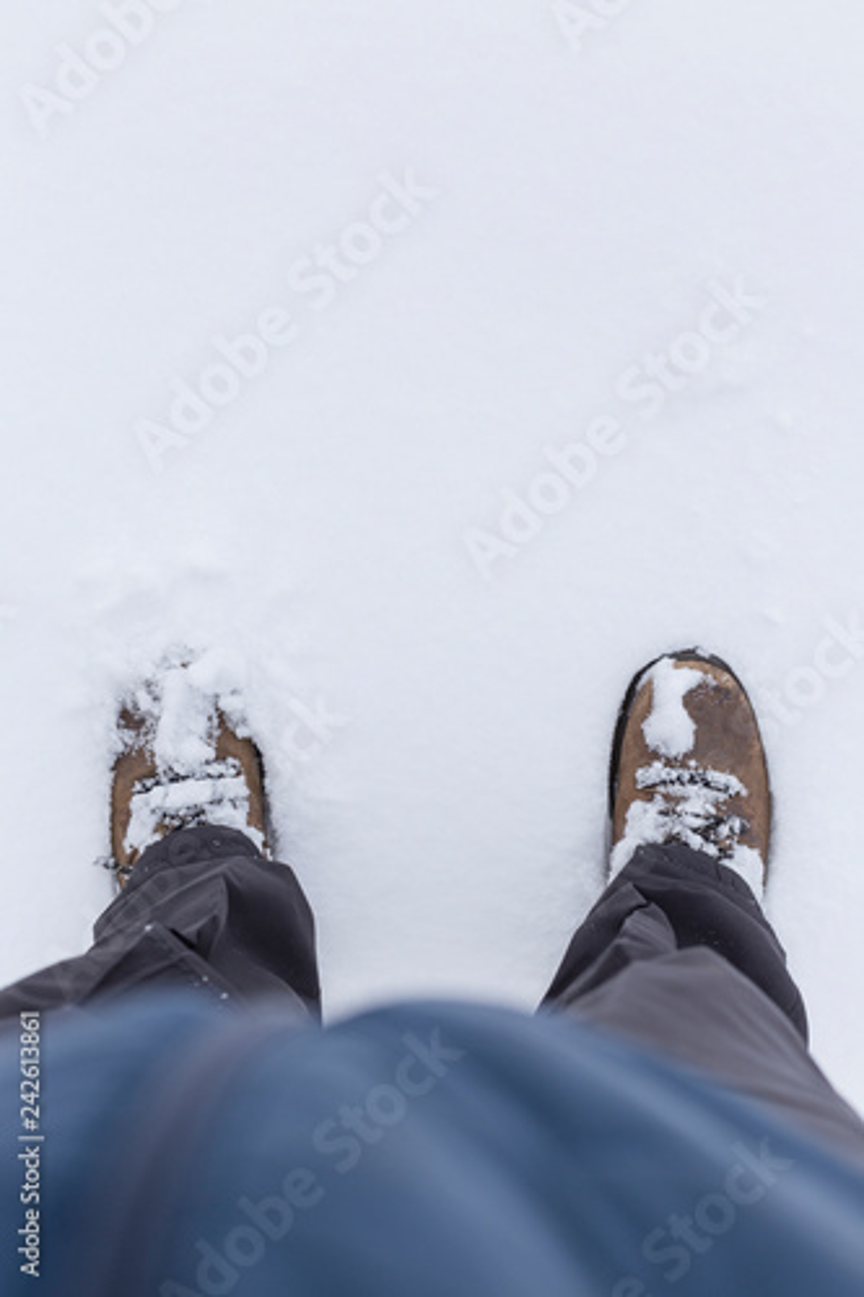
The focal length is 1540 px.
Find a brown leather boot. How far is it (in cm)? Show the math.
Position in the image: (691, 766)
Edge pixels: (668, 657), (756, 893)
Apparent size = √((756 - 668)² + (893 - 657)²) = 252 px
Real size ≈ 17.0 cm
Distance = focal length × real size / apparent size = 1540 × 17.0 / 252 = 103.9 cm
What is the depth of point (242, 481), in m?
1.05
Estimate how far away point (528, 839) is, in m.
1.03
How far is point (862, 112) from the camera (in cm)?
106.6
